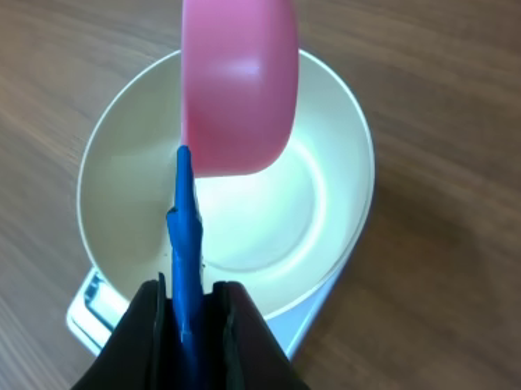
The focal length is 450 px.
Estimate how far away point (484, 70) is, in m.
0.315
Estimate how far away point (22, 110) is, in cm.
46.9
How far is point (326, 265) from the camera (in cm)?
22.7
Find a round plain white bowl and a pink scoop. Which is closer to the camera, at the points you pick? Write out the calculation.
Round plain white bowl: pixel (286, 213), depth ~ 28.5 cm
Pink scoop: pixel (238, 21), depth ~ 13.4 cm
Comparison: 13.4 < 28.5
Closer: pink scoop
